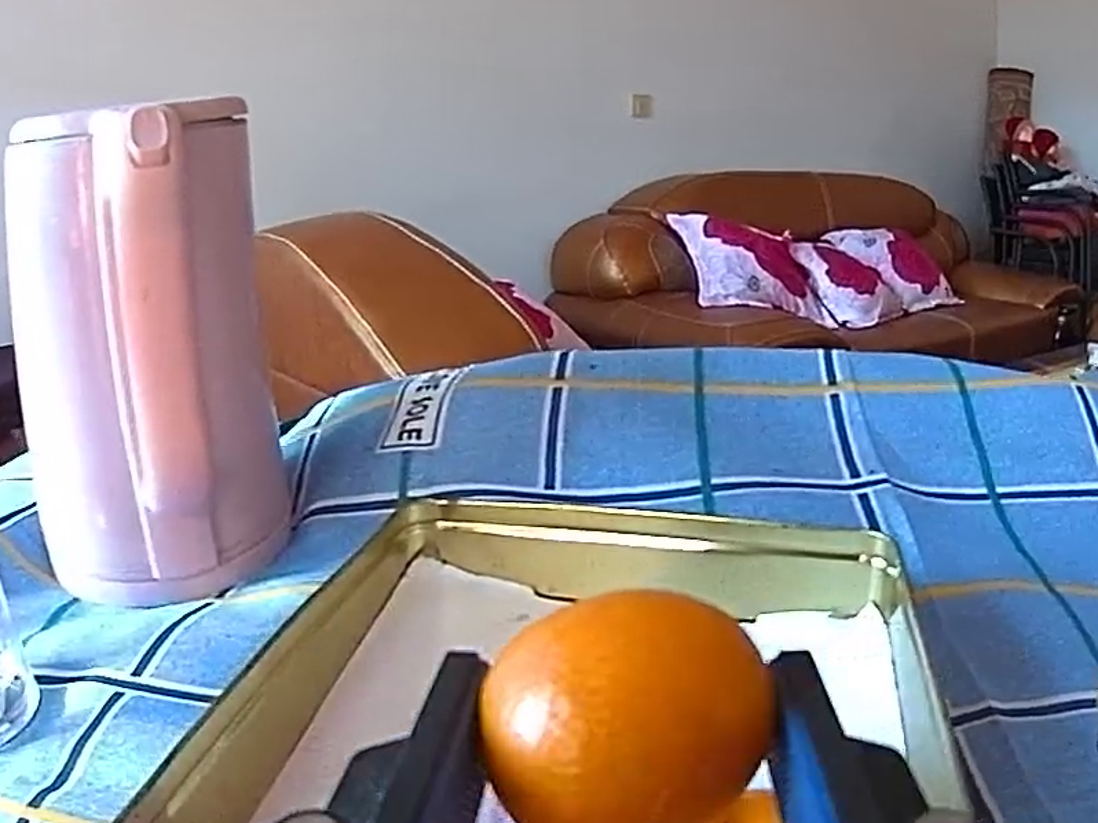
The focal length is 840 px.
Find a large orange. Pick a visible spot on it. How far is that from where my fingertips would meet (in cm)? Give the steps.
Where the fingertips would meet: pixel (625, 681), depth ≈ 13.1 cm
Large orange: pixel (632, 703), depth ≈ 9.6 cm
Ahead = object depth − fingertip depth = 9.6 − 13.1 = -3.5 cm
Right of the fingertips ≈ 0.1 cm
Down from the fingertips ≈ -0.6 cm
Distance = √(ahead² + right² + down²) = √((-3.5)² + 0.1² + (-0.6)²) = 3.6 cm
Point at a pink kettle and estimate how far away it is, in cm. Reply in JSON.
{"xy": [150, 419], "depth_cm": 27.5}
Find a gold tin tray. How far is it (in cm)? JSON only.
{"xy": [187, 816], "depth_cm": 18.7}
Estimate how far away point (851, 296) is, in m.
2.591
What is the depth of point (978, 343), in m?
2.702
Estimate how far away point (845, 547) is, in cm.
31.0
